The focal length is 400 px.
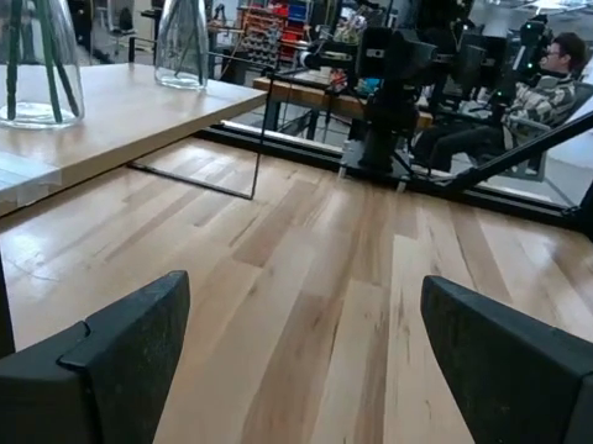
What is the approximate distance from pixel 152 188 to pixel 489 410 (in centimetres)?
52.4

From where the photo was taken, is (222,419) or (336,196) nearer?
(222,419)

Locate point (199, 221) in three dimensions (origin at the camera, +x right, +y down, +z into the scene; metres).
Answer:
(-0.118, -0.001, 0.480)

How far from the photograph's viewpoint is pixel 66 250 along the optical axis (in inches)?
14.82

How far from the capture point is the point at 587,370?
62mm

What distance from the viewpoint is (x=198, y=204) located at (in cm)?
52.1

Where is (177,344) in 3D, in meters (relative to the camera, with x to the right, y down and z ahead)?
(-0.029, 0.030, 0.095)

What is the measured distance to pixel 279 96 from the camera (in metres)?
1.76

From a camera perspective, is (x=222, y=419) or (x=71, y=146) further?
(x=222, y=419)

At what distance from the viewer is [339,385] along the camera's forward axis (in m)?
0.29

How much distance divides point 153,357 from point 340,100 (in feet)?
5.70

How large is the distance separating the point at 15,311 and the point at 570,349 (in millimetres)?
351

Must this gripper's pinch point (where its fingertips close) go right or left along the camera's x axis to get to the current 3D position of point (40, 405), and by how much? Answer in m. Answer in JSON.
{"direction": "left", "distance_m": 0.036}

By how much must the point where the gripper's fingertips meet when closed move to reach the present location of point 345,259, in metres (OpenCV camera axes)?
(0.051, 0.023, 0.351)

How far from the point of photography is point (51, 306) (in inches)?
12.09

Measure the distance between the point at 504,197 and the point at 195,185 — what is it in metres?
0.54

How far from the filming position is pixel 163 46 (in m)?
0.43

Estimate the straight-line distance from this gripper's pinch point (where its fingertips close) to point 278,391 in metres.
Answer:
0.20

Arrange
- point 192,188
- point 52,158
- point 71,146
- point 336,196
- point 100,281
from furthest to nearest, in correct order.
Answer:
1. point 336,196
2. point 192,188
3. point 100,281
4. point 71,146
5. point 52,158

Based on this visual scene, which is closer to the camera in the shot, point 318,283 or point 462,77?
point 318,283

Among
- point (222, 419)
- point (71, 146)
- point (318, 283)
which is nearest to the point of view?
point (71, 146)

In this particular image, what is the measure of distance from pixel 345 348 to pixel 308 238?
0.18 meters

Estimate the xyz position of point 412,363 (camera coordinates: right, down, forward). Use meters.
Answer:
(0.093, 0.115, 0.328)

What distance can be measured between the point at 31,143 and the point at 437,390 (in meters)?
0.32

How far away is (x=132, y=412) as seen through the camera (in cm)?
7.2

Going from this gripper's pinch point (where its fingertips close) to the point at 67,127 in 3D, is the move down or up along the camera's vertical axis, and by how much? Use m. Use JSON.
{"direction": "up", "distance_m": 0.081}

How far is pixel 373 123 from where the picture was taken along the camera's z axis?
71.1 centimetres
